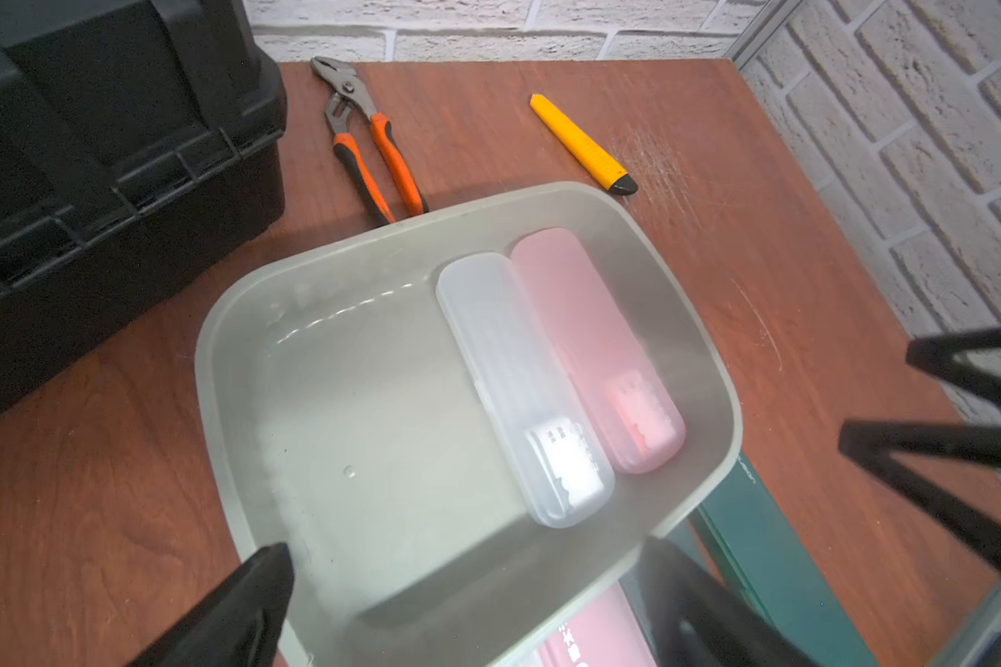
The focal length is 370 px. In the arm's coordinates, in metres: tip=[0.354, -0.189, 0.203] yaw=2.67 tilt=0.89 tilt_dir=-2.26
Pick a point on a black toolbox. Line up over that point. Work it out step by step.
Black toolbox: pixel (114, 106)
Where the gripper would land: (401, 524)
Gap right in the image ≈ -0.147 m
Gap up in the image ≈ 0.160 m
Image right, in the arm's axes = (cos(yaw), sin(yaw)) = (cos(2.67), sin(2.67)) = (-0.891, 0.454)
Image up, in the arm's axes = (-sin(yaw), cos(yaw)) = (-0.454, -0.891)
Move = gap right * image right + gap up * image up = -0.147 * (-0.891, 0.454) + 0.160 * (-0.454, -0.891) = (0.058, -0.209) m
New position = tip + move = (0.354, -0.189) + (0.058, -0.209) = (0.412, -0.398) m
Distance to move = sqrt(0.058^2 + (-0.209)^2) = 0.217 m
Lined up to begin with (within 0.02 m)? 0.217 >= 0.02, so no
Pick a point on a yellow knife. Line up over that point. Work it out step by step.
Yellow knife: pixel (593, 157)
Where the gripper would land: (401, 524)
Gap right in the image ≈ 0.190 m
Gap up in the image ≈ 0.350 m
Image right, in the arm's axes = (cos(yaw), sin(yaw)) = (cos(2.67), sin(2.67)) = (-0.891, 0.454)
Image up, in the arm's axes = (-sin(yaw), cos(yaw)) = (-0.454, -0.891)
Move = gap right * image right + gap up * image up = 0.190 * (-0.891, 0.454) + 0.350 * (-0.454, -0.891) = (-0.328, -0.226) m
New position = tip + move = (0.354, -0.189) + (-0.328, -0.226) = (0.026, -0.415) m
Distance to move = sqrt((-0.328)^2 + (-0.226)^2) = 0.398 m
Lined up to begin with (within 0.02 m)? 0.398 >= 0.02, so no
